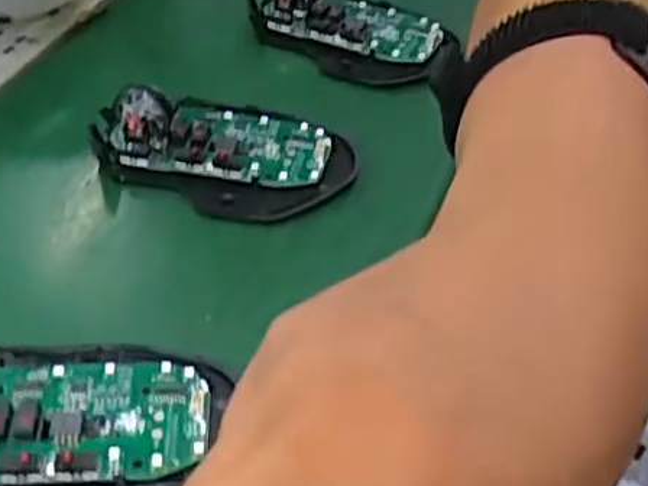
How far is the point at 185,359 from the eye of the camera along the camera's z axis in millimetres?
298

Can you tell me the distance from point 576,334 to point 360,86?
0.959ft

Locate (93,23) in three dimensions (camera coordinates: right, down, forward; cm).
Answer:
(-12.6, -11.9, 47.1)

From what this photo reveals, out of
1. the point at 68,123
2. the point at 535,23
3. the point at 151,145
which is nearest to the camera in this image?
the point at 535,23

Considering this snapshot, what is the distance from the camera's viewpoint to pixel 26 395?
0.284 metres

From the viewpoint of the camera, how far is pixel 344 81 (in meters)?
0.436

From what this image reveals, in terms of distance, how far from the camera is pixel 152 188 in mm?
369

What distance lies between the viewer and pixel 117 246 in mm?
374

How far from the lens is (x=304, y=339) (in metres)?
0.166

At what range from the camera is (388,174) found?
374 millimetres

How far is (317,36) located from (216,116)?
88mm

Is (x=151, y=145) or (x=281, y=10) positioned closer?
(x=151, y=145)

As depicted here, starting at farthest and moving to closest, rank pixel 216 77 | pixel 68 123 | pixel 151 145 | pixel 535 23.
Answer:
pixel 216 77
pixel 68 123
pixel 151 145
pixel 535 23

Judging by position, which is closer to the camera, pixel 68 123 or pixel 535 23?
pixel 535 23

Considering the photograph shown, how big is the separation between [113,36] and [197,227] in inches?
6.44

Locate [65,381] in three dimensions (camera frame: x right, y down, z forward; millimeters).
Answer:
(-87, 47, 287)

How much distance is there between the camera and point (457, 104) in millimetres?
256

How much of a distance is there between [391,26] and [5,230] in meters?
0.225

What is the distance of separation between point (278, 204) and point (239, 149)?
0.039m

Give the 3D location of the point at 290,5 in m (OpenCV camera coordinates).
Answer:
(-0.018, -0.127, 0.461)

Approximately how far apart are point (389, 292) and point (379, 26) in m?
0.316

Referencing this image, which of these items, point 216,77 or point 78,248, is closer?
point 78,248

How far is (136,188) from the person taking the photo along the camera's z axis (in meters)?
0.371
